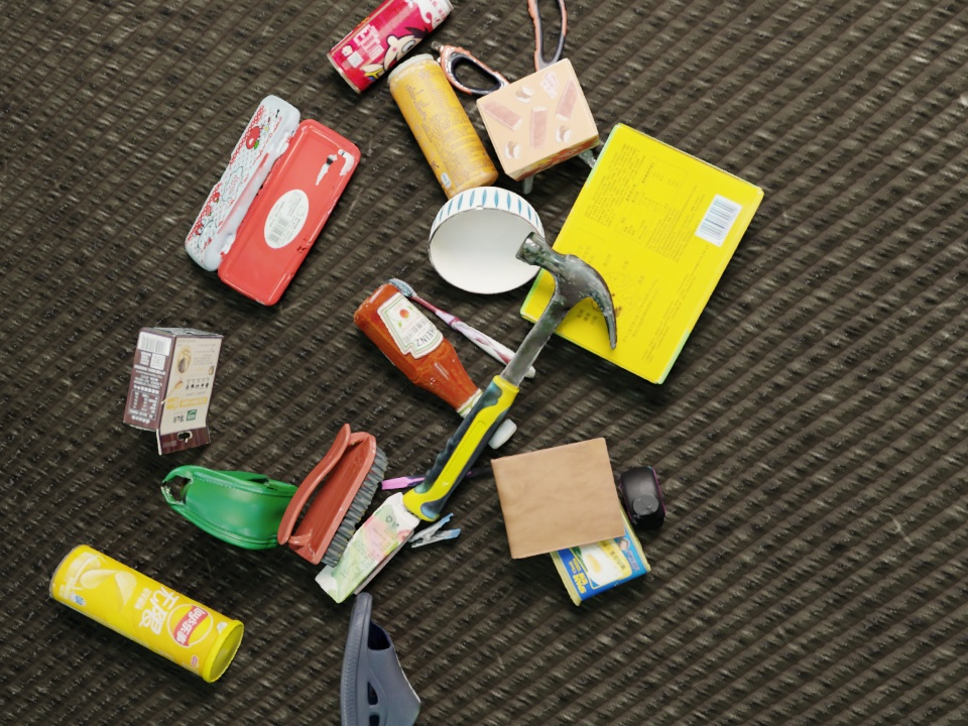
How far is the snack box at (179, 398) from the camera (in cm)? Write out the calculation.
Edge pixels: (179, 328), (162, 455)
Actual size parallel to the image plane ≈ 13.9 cm
Size in pixels = √((179 − 162)² + (455 − 328)²) = 128 px
Focal length ≈ 930 px
Depth = focal length × actual size / size in pixels = 930 × 13.9 / 128 = 101.0 cm
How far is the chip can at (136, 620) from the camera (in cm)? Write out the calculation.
Edge pixels: (59, 564), (234, 658)
Actual size parallel to the image plane ≈ 22.4 cm
Size in pixels = √((234 − 59)² + (658 − 564)²) = 199 px
Depth = focal length × actual size / size in pixels = 930 × 22.4 / 199 = 104.7 cm
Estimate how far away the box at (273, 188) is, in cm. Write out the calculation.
Edge pixels: (318, 122), (225, 284)
Actual size parallel to the image plane ≈ 20.2 cm
Size in pixels = √((318 − 225)² + (284 − 122)²) = 187 px
Depth = focal length × actual size / size in pixels = 930 × 20.2 / 187 = 100.5 cm
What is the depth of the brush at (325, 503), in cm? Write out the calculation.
Edge pixels: (370, 434), (298, 555)
Actual size parallel to the image plane ≈ 14.9 cm
Size in pixels = √((370 − 298)² + (555 − 434)²) = 141 px
Depth = focal length × actual size / size in pixels = 930 × 14.9 / 141 = 98.3 cm
